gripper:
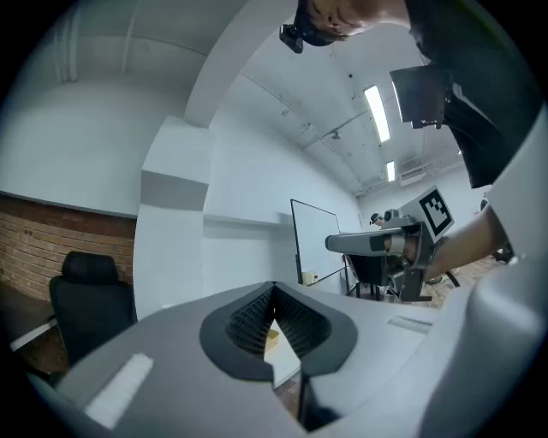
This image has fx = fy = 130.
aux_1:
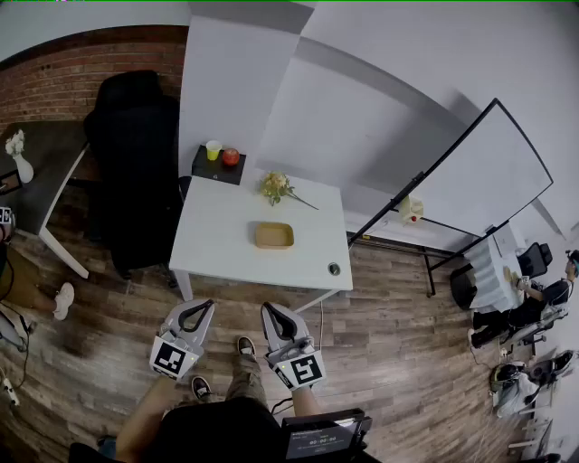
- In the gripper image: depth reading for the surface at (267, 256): 1.31 metres.
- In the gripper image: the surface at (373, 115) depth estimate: 1.64 metres.
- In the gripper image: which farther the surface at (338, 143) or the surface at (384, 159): The surface at (384, 159).
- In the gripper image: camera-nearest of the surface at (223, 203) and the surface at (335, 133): The surface at (223, 203).
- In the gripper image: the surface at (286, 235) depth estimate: 1.57 metres.
